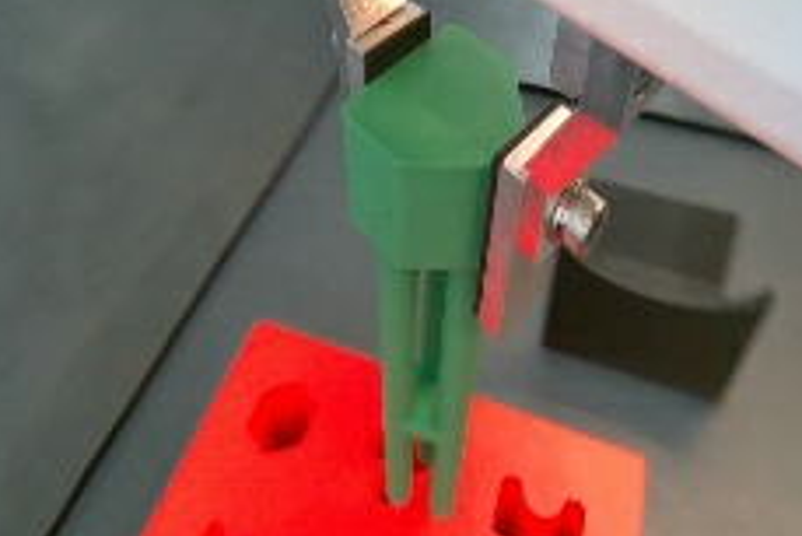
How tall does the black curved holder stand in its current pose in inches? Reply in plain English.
The black curved holder stands 2.4 in high.
